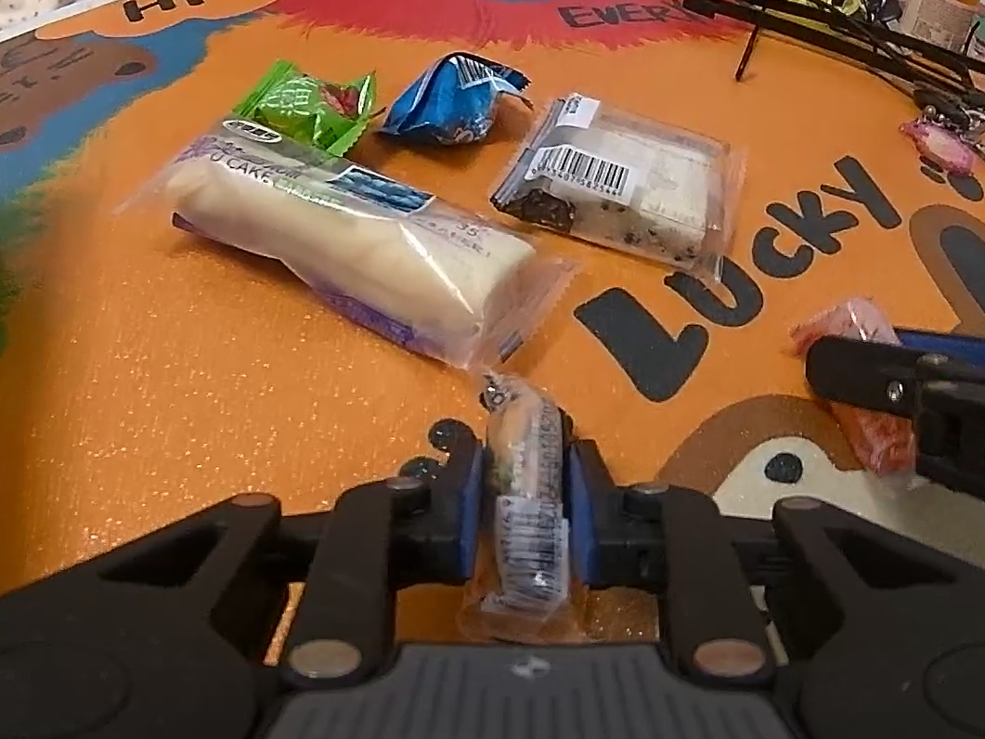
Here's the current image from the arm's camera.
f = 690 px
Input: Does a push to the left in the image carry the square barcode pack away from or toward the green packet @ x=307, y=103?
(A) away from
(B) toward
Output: (B) toward
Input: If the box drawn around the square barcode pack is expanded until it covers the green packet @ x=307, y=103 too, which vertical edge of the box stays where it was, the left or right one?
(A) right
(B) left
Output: (A) right
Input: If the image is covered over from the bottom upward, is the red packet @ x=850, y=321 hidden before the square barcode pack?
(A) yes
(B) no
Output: (A) yes
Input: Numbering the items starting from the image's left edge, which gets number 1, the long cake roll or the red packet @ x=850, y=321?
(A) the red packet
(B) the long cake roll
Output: (B) the long cake roll
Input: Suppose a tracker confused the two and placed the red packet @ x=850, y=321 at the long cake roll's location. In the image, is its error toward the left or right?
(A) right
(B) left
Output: (B) left
